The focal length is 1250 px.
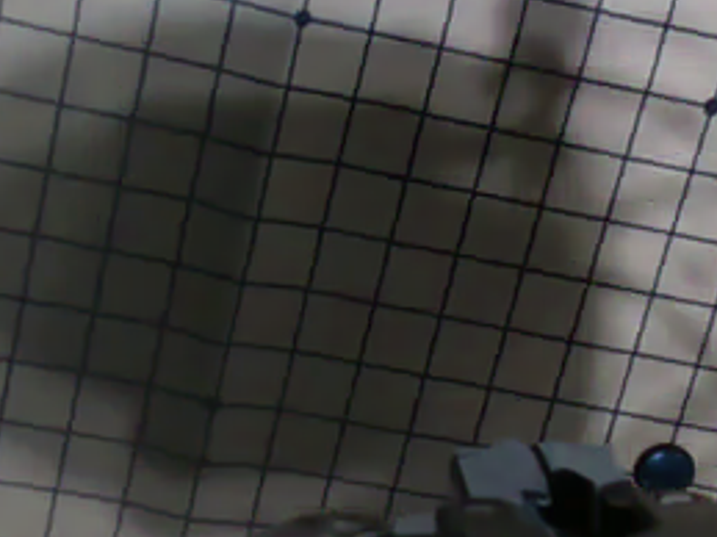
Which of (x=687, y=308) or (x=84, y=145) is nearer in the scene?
(x=84, y=145)

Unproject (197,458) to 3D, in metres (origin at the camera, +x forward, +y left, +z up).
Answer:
(0.443, 0.056, -0.066)

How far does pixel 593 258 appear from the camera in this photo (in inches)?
17.09

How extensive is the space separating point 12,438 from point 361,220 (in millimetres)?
142

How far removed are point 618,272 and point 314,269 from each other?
4.15 inches

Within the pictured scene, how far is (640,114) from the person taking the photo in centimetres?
41.9

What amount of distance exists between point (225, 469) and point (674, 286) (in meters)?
0.169

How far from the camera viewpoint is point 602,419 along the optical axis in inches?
17.90

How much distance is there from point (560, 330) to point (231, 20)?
0.157 metres

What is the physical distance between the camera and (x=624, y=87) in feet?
1.361

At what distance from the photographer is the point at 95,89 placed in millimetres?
397

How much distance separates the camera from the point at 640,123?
0.420 metres

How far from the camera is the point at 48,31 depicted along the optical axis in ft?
1.277

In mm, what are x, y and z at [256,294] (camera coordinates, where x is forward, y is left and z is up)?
(425, 35, -9)

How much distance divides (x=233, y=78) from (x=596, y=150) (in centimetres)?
12.4

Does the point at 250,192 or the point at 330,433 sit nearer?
the point at 250,192

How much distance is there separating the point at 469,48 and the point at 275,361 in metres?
0.125

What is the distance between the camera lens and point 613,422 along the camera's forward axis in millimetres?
455

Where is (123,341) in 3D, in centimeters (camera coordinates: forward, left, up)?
(42.6, 8.0, -2.5)

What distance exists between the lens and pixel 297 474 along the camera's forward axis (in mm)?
449

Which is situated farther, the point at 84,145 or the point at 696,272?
the point at 696,272
